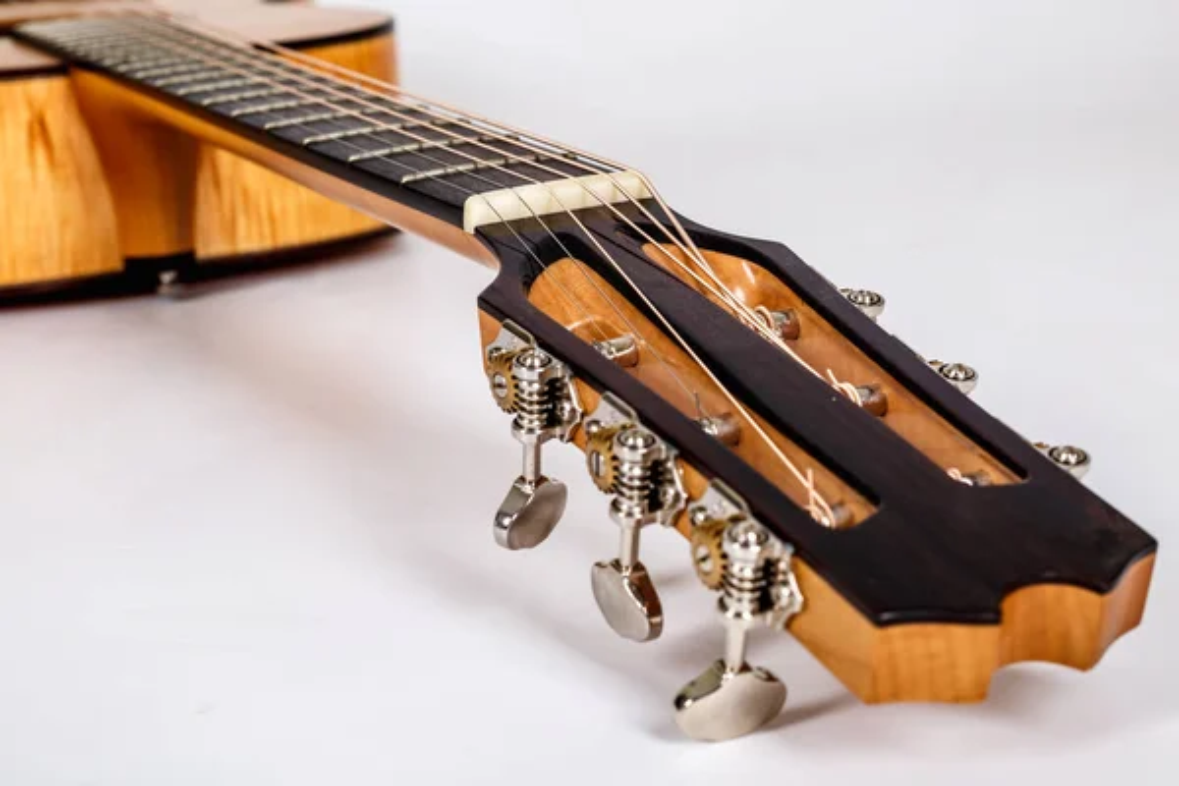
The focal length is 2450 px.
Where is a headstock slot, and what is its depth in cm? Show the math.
Position in the image: (847, 366)
Edges: (647, 244), (1016, 480)
Size in pixels = √((1016 − 647)² + (480 − 244)²) = 438 px
Real size ≈ 9.7 cm
Distance from the camera = focal length × real size / size in pixels = 2450 × 9.7 / 438 = 54.3 cm
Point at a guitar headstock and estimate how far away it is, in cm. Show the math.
Position in the image: (792, 466)
Edges: (480, 230), (1105, 649)
Size in pixels = √((1105 − 480)² + (649 − 230)²) = 752 px
Real size ≈ 15.6 cm
Distance from the camera = focal length × real size / size in pixels = 2450 × 15.6 / 752 = 50.8 cm
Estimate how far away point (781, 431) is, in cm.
51.2
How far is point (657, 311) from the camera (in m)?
0.552
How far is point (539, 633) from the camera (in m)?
0.589
